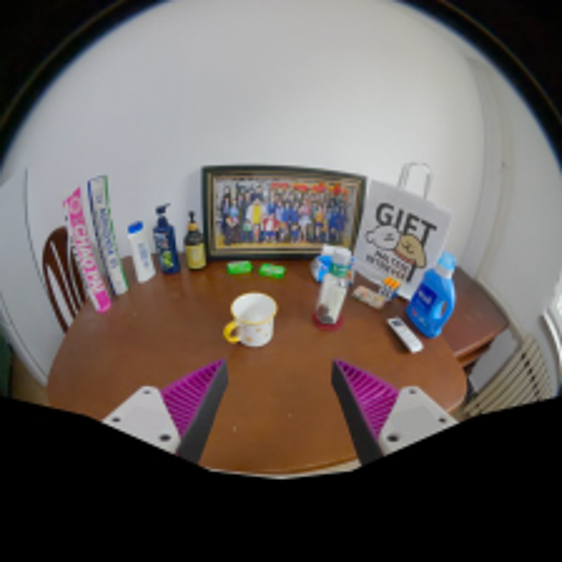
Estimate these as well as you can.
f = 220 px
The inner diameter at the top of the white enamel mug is 3 inches.
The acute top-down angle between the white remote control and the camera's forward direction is 16°.
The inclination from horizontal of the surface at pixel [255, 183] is 79°.
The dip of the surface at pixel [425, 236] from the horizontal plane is 88°.
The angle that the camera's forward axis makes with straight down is 55°.
